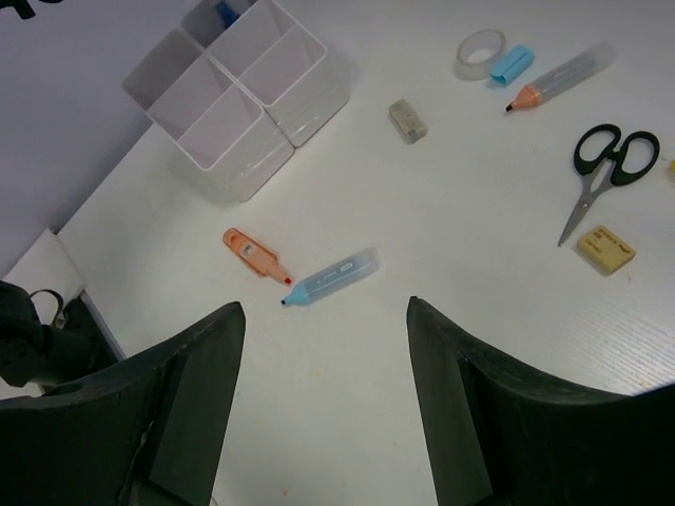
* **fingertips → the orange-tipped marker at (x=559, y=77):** 0.36 meters
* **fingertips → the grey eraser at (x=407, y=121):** 0.33 meters
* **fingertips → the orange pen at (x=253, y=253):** 0.31 meters
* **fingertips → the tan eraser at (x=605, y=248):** 0.25 meters
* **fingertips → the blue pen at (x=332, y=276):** 0.24 meters
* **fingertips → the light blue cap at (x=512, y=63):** 0.37 meters
